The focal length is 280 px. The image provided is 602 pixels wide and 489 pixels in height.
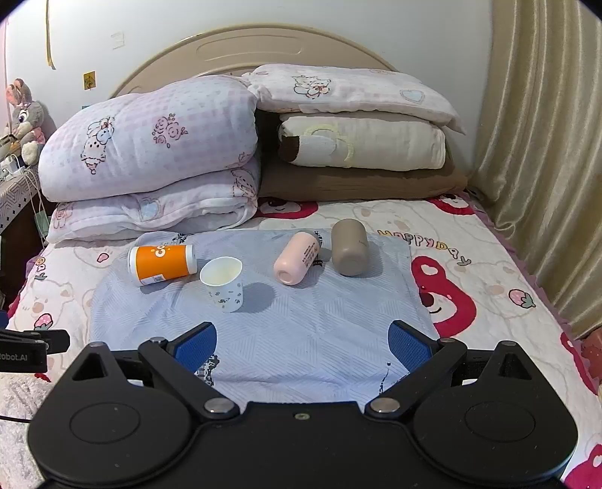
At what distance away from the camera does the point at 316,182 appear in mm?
762

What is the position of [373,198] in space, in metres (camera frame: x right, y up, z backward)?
(0.216, 0.189, -0.805)

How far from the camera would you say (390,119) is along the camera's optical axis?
2.249ft

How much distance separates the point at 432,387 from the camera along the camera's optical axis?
6.3 centimetres

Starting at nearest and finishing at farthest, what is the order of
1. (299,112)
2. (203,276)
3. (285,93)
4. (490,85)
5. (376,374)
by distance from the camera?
(376,374)
(203,276)
(285,93)
(299,112)
(490,85)

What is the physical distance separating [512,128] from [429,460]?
1360 millimetres

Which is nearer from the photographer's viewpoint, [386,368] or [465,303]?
[386,368]

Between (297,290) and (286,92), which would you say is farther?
(286,92)

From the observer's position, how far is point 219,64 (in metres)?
0.855

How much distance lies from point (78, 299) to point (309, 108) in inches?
29.58

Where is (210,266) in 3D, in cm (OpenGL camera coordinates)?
(-15.9, -0.9, -47.0)

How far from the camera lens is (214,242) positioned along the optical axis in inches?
25.22

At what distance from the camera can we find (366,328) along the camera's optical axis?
1.536ft

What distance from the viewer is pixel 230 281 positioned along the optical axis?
439 mm

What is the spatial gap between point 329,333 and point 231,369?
17.4cm

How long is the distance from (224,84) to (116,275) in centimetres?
51.9

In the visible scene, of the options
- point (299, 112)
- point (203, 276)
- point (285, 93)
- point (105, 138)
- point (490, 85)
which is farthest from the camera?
point (490, 85)

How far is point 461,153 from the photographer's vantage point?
1.215m

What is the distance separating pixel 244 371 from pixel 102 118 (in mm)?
707

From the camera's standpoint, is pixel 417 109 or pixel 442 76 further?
pixel 442 76

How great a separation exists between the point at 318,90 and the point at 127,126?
0.489 meters

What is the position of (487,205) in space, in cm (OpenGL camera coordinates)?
(93.2, 27.9, -116.2)

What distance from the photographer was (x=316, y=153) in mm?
697
